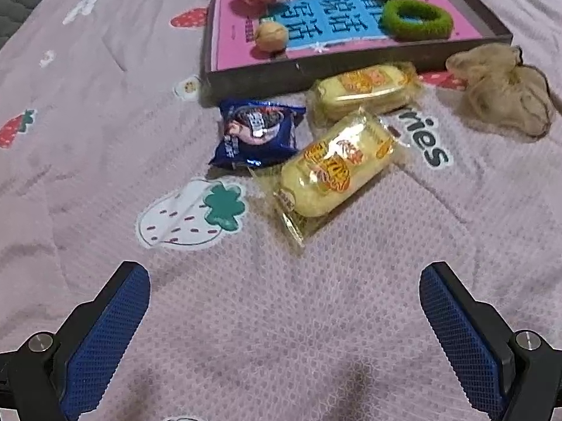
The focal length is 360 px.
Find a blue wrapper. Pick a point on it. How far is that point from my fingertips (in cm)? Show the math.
Where the fingertips would meet: pixel (287, 259), depth ≈ 13.1 cm
Blue wrapper: pixel (259, 132), depth ≈ 25.2 cm
Forward = object depth - fingertip depth = 25.2 - 13.1 = 12.1 cm
Right of the fingertips ≈ -2.0 cm
Down from the fingertips ≈ -5.8 cm
Distance = √(forward² + right² + down²) = √(12.1² + (-2.0)² + (-5.8)²) = 13.6 cm
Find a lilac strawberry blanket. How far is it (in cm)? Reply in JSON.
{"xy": [279, 386], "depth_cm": 15.8}
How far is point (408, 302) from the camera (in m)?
0.178
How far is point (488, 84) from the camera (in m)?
0.241
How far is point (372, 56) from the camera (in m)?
0.299
